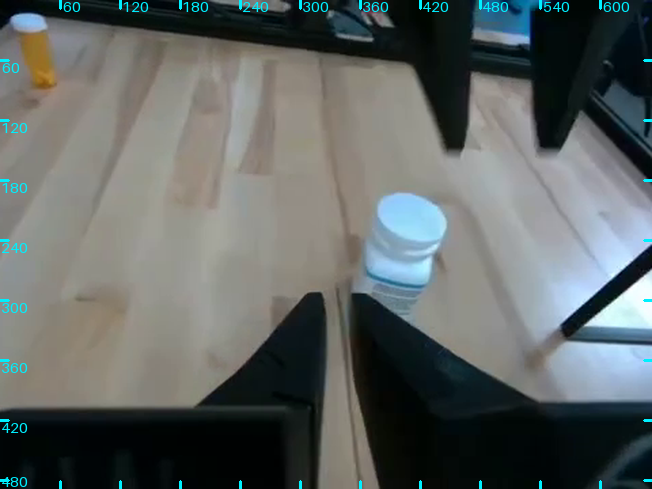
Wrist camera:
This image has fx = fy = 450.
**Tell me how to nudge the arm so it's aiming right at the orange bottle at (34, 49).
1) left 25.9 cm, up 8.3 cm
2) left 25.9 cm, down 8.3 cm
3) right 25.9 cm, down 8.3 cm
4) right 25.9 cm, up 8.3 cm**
1

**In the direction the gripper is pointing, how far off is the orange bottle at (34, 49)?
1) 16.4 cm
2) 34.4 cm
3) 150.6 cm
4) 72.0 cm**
2

